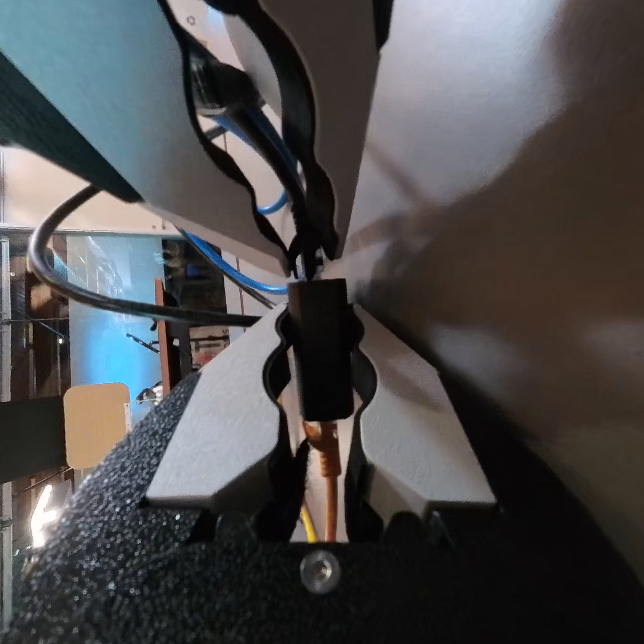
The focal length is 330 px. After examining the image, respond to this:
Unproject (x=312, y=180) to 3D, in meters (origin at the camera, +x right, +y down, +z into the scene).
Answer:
(-0.003, -0.042, 0.103)

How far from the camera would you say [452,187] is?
0.100m

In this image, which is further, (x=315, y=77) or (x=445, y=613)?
(x=315, y=77)

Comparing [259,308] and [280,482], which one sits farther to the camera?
[259,308]

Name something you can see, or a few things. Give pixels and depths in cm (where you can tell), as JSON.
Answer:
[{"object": "thick black cable", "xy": [106, 303]}, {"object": "yellow cord", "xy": [309, 527]}, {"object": "orange cord", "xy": [326, 463]}, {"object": "tan rounded panel", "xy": [95, 425], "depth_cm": 137.4}, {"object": "switch", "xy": [322, 352], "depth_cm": 11.6}, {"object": "dark panel", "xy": [27, 440], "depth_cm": 120.5}]

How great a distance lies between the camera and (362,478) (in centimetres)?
7.1

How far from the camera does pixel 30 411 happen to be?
1232 mm

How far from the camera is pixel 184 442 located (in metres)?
0.071

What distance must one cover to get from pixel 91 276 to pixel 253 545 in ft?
14.114

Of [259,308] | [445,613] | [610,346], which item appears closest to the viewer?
[445,613]

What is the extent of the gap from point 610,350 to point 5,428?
1664mm

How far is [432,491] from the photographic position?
6.2 centimetres

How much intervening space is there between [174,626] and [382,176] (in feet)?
0.457

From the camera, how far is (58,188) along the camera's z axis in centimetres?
360.9

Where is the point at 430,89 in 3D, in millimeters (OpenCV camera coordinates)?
(33, -71, 107)

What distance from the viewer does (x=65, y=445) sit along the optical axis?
1303 millimetres

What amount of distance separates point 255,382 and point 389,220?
0.081 meters

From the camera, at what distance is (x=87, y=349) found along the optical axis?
132.92 inches
